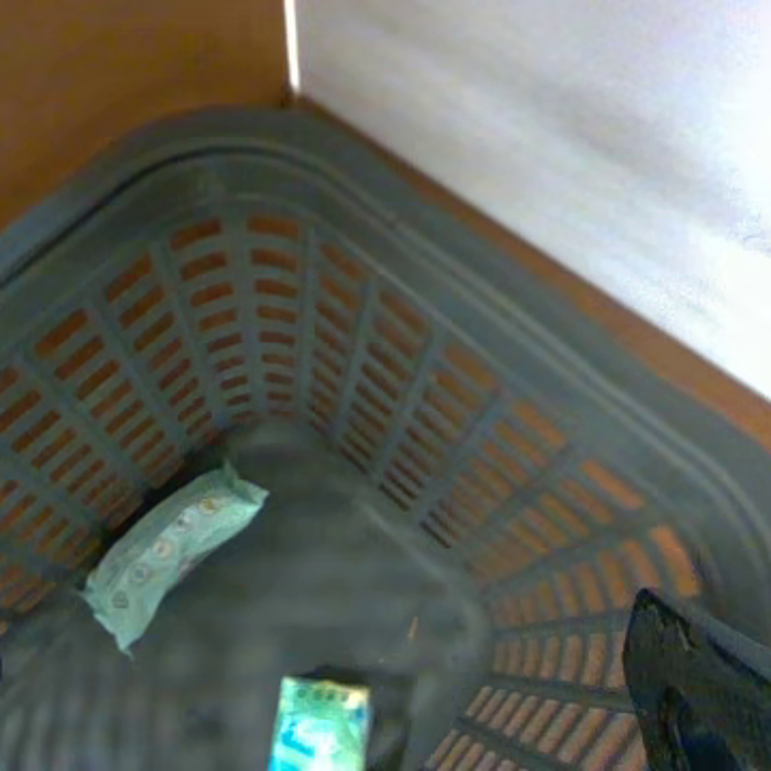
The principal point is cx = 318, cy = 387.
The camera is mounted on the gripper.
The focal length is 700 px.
<question>Please determine the vector pointing from the gripper's fingertips to the green packet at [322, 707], with components in metres along the camera axes (x right, y down, z forward).</question>
<answer>0.004, 0.146, 0.294</answer>
